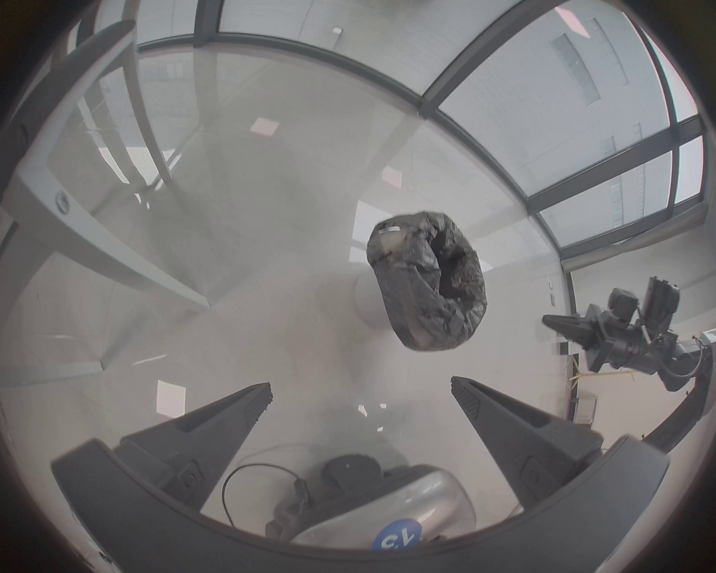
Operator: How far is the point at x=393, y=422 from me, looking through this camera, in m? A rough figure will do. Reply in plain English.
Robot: Along the camera's viewing axis, the point at x=393, y=422 is 0.48 m out.
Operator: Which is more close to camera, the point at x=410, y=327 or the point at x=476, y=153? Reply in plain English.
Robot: From the camera's viewpoint, the closer of the point at x=410, y=327 and the point at x=476, y=153 is the point at x=410, y=327.
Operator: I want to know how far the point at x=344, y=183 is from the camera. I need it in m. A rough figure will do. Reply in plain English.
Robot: The point at x=344, y=183 sits 0.56 m from the camera.
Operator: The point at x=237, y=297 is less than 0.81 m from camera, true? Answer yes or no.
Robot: yes
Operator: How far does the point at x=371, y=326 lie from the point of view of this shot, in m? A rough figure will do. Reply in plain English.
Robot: From the viewpoint of this photo, the point at x=371, y=326 is 0.51 m away.
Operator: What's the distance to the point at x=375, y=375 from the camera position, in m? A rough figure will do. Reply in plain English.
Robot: The estimated depth of the point at x=375, y=375 from the camera is 0.49 m.
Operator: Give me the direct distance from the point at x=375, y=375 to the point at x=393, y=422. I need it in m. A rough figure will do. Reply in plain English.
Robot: The segment joining the point at x=375, y=375 and the point at x=393, y=422 has a length of 0.16 m.
